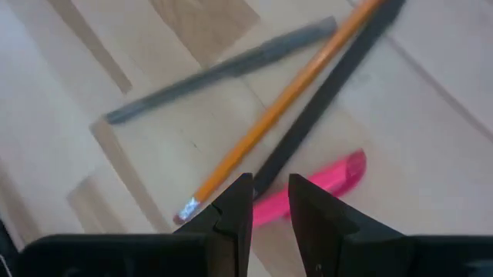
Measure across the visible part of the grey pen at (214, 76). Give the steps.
Real size ≈ 15.2 cm
Edge pixels: (111, 124), (335, 22)
Size in pixels = √((335 − 111)² + (124 − 22)²) = 246 px
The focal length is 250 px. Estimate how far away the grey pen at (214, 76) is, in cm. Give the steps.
Depth = focal length × real size ÷ size in pixels = 250 × 15.2 ÷ 246 = 15.4 cm
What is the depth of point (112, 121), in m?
0.17
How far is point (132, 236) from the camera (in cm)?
3.6
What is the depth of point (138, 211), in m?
0.16
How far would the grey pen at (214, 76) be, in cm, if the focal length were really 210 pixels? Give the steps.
Depth = focal length × real size ÷ size in pixels = 210 × 15.2 ÷ 246 = 13.0 cm
